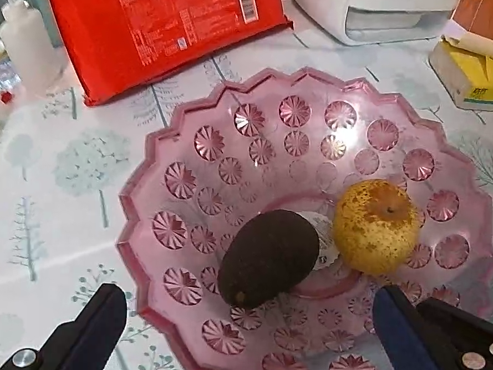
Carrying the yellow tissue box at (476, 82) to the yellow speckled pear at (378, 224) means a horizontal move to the left in the frame.
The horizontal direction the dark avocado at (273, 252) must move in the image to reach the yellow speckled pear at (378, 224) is right.
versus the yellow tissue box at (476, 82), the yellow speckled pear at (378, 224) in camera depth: closer
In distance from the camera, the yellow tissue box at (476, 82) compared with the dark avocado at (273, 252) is farther.
